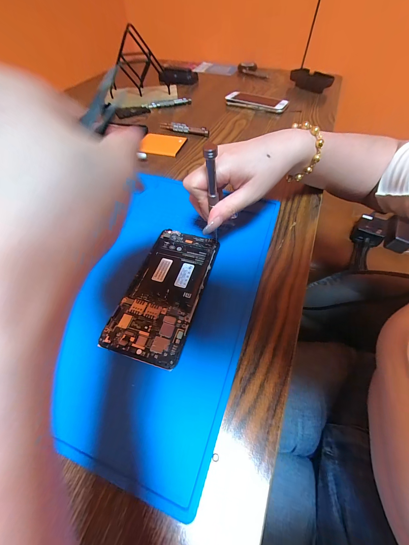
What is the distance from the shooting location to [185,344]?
7.41 inches

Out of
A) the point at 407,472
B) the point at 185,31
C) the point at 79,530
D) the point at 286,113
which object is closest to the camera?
the point at 79,530

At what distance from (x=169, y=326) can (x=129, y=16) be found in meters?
1.110

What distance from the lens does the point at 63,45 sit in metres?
1.007

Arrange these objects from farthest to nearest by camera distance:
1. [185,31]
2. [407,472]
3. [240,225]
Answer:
1. [185,31]
2. [240,225]
3. [407,472]

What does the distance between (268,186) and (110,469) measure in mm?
255

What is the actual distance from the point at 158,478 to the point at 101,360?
96 mm

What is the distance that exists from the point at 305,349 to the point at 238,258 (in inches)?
9.06

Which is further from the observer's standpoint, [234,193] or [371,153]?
[371,153]

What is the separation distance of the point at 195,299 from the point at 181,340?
4.2cm

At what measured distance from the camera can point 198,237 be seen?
0.855 feet

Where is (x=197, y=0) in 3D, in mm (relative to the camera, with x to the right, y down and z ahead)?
(-17, -711, 568)

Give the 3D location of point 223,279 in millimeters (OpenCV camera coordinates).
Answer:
(20, 7, 226)

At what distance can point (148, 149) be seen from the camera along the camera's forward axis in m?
0.389

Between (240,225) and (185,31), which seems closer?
(240,225)

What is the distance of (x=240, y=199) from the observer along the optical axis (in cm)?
20.5

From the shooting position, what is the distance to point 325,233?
0.701 metres

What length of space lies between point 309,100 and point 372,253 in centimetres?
48.6

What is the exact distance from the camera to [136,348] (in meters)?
0.183

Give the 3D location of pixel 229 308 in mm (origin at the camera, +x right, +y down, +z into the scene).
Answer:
(23, 34, 205)

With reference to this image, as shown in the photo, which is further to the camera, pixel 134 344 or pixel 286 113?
pixel 286 113

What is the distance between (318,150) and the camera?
0.746 ft

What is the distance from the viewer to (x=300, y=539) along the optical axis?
0.833ft
